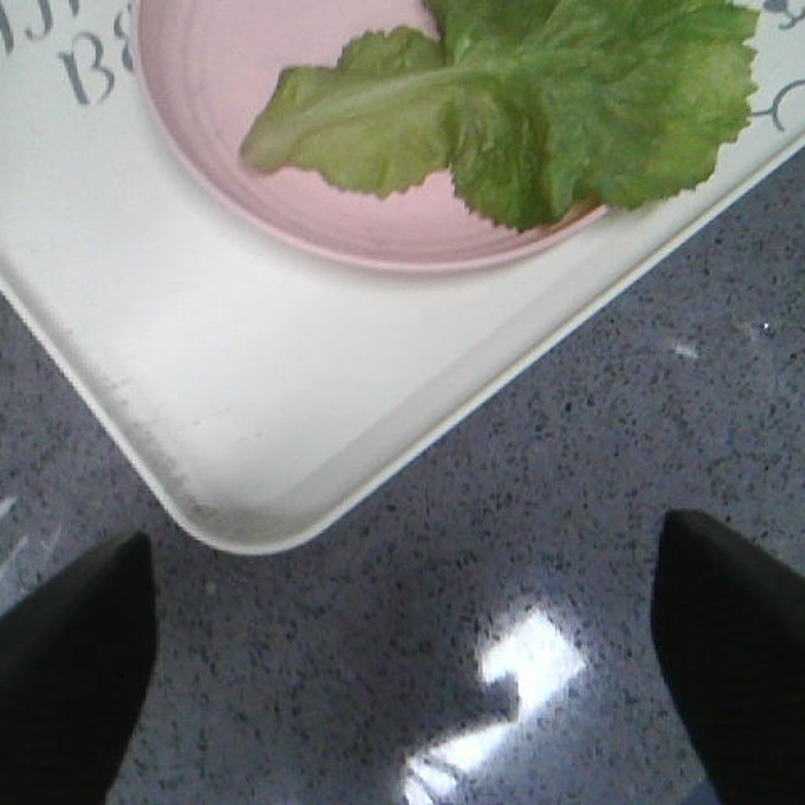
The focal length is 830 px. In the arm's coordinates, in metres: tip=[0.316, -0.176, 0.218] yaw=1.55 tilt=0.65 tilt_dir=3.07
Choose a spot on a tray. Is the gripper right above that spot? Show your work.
Tray: pixel (264, 378)
Going straight down, the gripper lands at: (370, 585)
Error right in the picture ≈ -0.036 m
Error up in the picture ≈ 0.068 m
Picture right, in the arm's axes = (cos(yaw), sin(yaw)) = (cos(1.55), sin(1.55)) = (0.021, 1.000)
Picture up, in the arm's axes = (-sin(yaw), cos(yaw)) = (-1.000, 0.021)
Move = error right × picture right + error up × picture up = -0.036 × (0.021, 1.000) + 0.068 × (-1.000, 0.021) = (-0.069, -0.035) m
Target = tip + move = (0.316, -0.176) + (-0.069, -0.035) = (0.247, -0.211) m
Distance to move = √((-0.069)² + (-0.035)²) = 0.077 m
Lined up (within 0.02 m)? 0.077 ≥ 0.02, so no
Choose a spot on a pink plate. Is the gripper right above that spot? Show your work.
Pink plate: pixel (212, 57)
Going straight down, the gripper lands at: (370, 585)
Error right in the picture ≈ -0.063 m
Error up in the picture ≈ 0.199 m
Picture right, in the arm's axes = (cos(yaw), sin(yaw)) = (cos(1.55), sin(1.55)) = (0.021, 1.000)
Picture up, in the arm's axes = (-sin(yaw), cos(yaw)) = (-1.000, 0.021)
Move = error right × picture right + error up × picture up = -0.063 × (0.021, 1.000) + 0.199 × (-1.000, 0.021) = (-0.200, -0.059) m
Target = tip + move = (0.316, -0.176) + (-0.200, -0.059) = (0.116, -0.235) m
Distance to move = √((-0.200)² + (-0.059)²) = 0.209 m
Lined up (within 0.02 m)? 0.209 ≥ 0.02, so no
